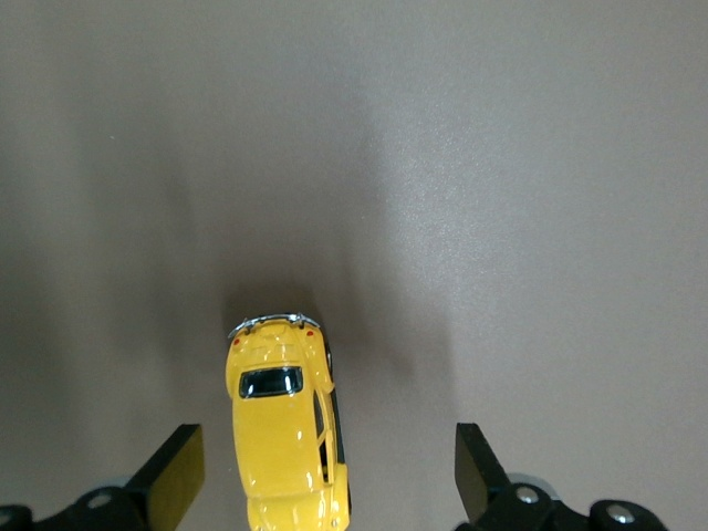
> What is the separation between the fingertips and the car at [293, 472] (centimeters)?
2.9 cm.
